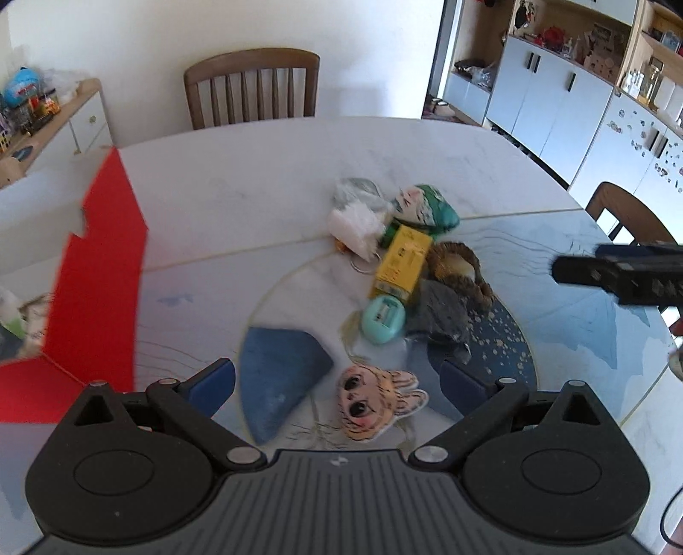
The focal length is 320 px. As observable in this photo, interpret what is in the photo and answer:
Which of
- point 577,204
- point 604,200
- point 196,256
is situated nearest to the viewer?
point 196,256

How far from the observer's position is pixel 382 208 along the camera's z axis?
0.301 metres

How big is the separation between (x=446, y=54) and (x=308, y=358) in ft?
10.442

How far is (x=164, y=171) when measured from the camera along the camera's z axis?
377 mm

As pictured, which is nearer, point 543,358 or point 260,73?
point 543,358

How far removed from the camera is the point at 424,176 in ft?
1.328

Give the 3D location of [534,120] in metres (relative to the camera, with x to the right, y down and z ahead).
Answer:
(1.415, -1.183, 1.772)

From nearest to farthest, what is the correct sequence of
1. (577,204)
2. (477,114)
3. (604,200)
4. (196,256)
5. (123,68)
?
(196,256) → (577,204) → (604,200) → (123,68) → (477,114)

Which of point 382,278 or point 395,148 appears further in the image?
point 395,148

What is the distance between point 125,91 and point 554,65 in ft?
7.940

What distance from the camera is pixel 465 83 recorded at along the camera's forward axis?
2272 millimetres

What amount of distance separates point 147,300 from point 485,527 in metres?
0.290

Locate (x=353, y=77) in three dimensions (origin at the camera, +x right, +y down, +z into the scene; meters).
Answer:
(0.056, -0.801, 1.056)

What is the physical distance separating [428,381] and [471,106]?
2.900 meters

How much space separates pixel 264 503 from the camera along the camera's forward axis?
0.045m

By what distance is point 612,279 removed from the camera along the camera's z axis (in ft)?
0.431

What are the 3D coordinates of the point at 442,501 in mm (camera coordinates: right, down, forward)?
(18, 38, 44)

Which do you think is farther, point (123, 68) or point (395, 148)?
point (123, 68)

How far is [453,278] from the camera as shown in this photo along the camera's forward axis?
0.250 metres

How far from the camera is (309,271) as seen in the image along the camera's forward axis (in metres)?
0.285

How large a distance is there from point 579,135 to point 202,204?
2.211m

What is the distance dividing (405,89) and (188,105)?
0.869m

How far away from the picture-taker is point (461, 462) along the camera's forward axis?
0.057 meters
